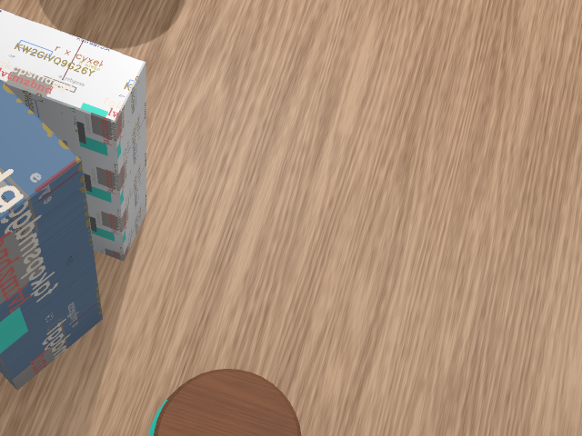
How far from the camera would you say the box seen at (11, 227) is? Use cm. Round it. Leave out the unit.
40
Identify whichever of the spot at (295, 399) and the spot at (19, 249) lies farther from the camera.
spot at (295, 399)
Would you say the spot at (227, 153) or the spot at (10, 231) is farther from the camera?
spot at (227, 153)
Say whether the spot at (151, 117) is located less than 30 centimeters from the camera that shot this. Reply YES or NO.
NO.
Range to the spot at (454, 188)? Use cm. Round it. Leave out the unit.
67
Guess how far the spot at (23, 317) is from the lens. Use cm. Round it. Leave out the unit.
49
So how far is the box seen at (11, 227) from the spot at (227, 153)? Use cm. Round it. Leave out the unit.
27
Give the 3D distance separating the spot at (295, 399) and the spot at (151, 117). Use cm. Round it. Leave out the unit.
22
